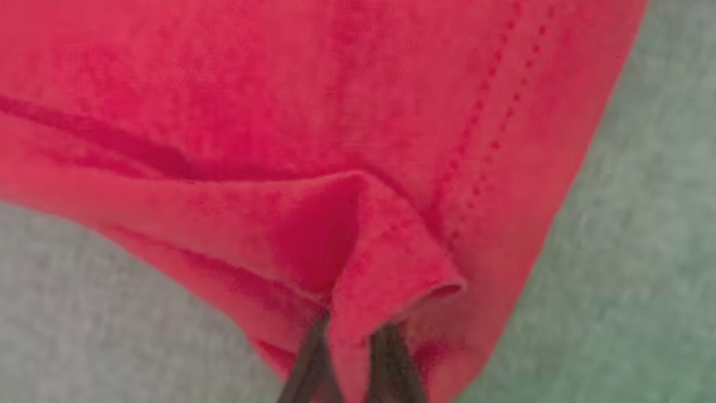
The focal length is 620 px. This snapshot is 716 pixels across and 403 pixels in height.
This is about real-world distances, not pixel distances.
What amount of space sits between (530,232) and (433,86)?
0.024 meters

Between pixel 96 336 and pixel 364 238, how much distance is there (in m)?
0.051

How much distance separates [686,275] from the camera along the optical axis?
8.3cm

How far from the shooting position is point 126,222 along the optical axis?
9.7 centimetres

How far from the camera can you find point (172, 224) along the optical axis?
9.4 centimetres

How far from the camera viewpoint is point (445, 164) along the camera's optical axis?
0.292ft

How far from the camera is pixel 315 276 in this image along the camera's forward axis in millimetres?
92

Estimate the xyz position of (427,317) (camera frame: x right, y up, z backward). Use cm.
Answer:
(1.0, -1.7, -9.0)

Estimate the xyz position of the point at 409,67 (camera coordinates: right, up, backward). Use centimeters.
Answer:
(0.7, 1.9, -8.9)

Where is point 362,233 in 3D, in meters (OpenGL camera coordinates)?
(0.001, -0.005, -0.088)

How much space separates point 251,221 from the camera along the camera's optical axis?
9.1 centimetres

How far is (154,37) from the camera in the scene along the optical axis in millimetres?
98

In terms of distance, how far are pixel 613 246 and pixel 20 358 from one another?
9.9cm

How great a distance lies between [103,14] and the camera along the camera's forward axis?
99 millimetres

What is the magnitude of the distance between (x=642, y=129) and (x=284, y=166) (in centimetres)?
5.0

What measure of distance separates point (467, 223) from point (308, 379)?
0.101ft

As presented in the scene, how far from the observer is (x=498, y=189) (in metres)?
0.087
